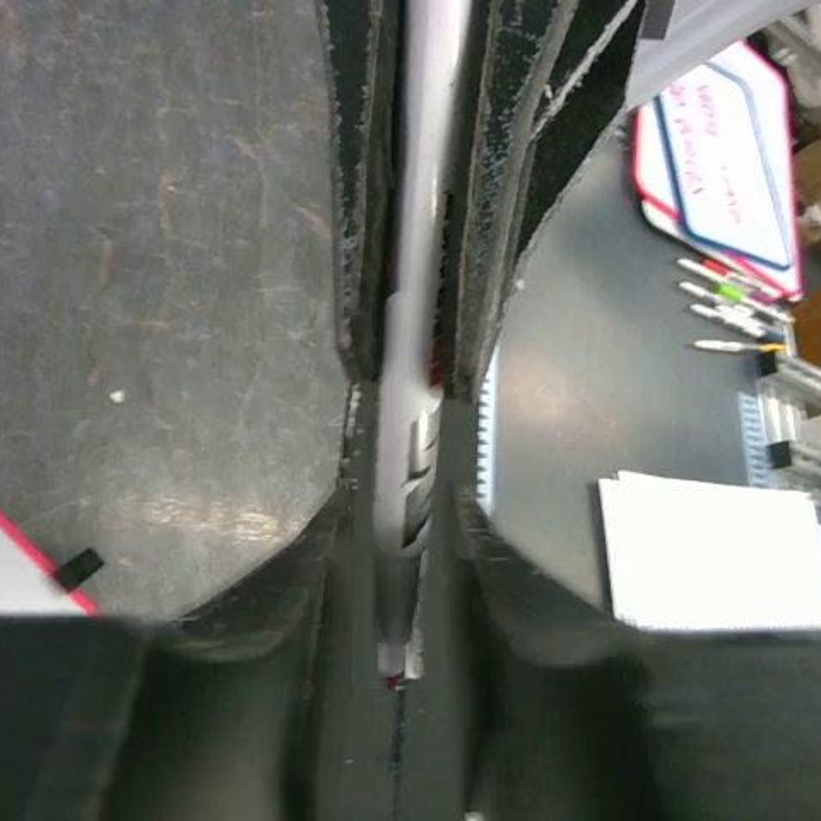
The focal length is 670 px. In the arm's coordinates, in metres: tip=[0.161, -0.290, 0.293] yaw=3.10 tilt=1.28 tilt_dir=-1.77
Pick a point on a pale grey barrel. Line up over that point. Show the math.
Pale grey barrel: at (425, 257)
Where the gripper would land: (169, 606)
Error right in the image ~ -0.026 m, after correcting for the viewing angle (in raw pixels, the point is right of the landing spot)
Error up in the image ~ 0.020 m
Image right, in the arm's axes = (cos(yaw), sin(yaw)) = (cos(3.10), sin(3.10)) = (-0.999, 0.042)
Image up, in the arm's axes = (-sin(yaw), cos(yaw)) = (-0.042, -0.999)
Move = error right * image right + error up * image up = -0.026 * (-0.999, 0.042) + 0.020 * (-0.042, -0.999) = (0.025, -0.021) m
Goal = tip + move = (0.161, -0.290) + (0.025, -0.021) = (0.186, -0.311) m
Length of the move = sqrt(0.025**2 + (-0.021)**2) = 0.033 m
Already lined up (within 0.02 m)? 0.033 >= 0.02, so no
